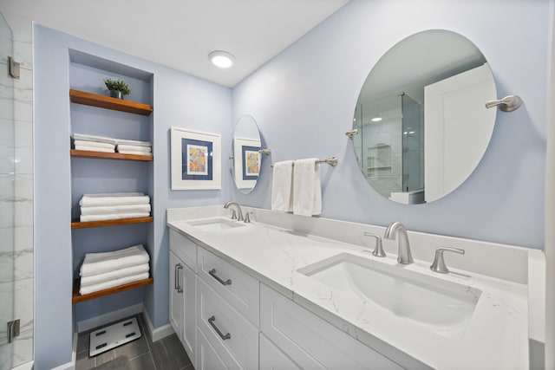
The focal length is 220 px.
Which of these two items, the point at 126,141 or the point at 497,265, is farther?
the point at 126,141

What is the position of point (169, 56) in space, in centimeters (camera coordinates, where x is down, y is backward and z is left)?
(-100, -169, 84)

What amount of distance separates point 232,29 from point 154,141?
1.01 metres

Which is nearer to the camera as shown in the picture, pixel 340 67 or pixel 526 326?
pixel 526 326

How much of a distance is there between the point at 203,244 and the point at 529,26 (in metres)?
1.55

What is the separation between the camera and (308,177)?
4.32ft

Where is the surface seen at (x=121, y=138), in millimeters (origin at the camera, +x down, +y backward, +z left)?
(-398, -1853, 1323)

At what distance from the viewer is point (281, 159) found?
5.35 ft

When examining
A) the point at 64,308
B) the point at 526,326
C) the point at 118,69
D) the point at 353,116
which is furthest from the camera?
the point at 118,69

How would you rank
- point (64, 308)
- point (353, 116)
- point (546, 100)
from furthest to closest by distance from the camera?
point (64, 308)
point (353, 116)
point (546, 100)

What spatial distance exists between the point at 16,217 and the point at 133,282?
2.60 feet

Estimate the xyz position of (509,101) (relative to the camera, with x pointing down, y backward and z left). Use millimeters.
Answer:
(-275, -721, -767)

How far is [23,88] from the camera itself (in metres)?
1.29

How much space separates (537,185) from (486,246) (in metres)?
0.24

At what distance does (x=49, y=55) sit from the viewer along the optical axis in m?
1.39

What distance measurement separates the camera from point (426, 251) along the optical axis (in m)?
0.88

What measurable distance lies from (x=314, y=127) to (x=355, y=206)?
22.1 inches

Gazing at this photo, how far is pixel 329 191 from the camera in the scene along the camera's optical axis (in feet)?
4.25

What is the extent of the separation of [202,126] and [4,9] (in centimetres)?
124

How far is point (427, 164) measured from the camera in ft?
2.95

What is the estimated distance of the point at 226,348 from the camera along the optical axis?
0.97m

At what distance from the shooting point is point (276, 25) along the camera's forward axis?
1.37 meters

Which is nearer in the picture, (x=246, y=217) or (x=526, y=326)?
(x=526, y=326)
